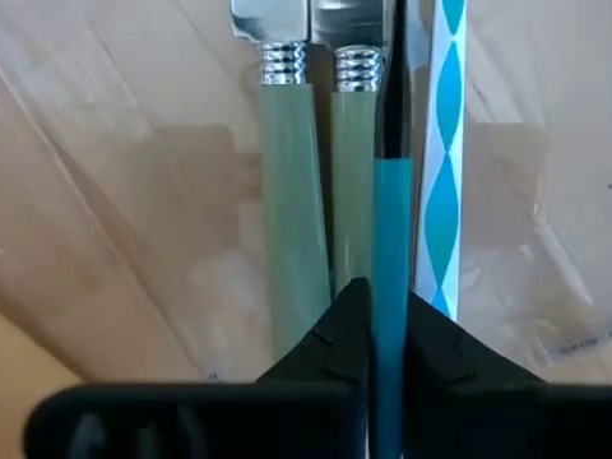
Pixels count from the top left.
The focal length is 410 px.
Could you check if the teal handle near (388,260) is closer to the camera than 5.2cm? (yes/no) no
Work out which of the surface at (556,258) and the surface at (347,327) is closer to the camera. Tell me briefly. The surface at (347,327) is nearer.
Distance of the surface at (543,102) from camera < 4.6cm? (yes/no) no
How far is the surface at (455,36) from me, looking through this camera in centimetres? Tell me briefly. About 9.0cm from the camera.
Between the surface at (344,226) and the surface at (19,342), which is nearer the lens? Tell me briefly. The nearer one is the surface at (344,226).
How far away from the viewer does the surface at (277,168) sit in centimetres? Tell me briefly. Approximately 9.7cm.
